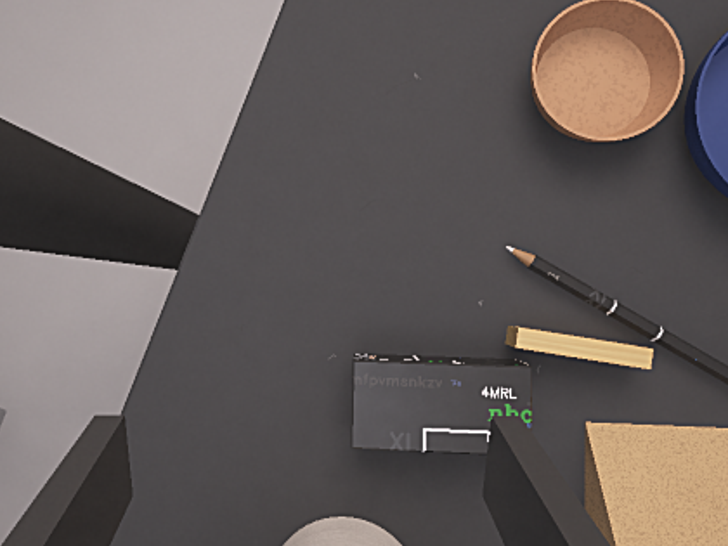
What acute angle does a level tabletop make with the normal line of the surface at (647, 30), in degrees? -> 16
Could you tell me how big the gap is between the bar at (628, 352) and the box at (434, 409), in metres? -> 0.007
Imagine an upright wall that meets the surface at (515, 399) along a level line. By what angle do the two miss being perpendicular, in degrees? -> 0
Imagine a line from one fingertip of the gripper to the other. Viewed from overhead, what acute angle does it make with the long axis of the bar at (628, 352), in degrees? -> 9
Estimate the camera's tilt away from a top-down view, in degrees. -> 2
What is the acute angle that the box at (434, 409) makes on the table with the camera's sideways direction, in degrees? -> 1
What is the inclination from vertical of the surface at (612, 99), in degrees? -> 90
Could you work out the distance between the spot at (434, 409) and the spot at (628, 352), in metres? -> 0.093
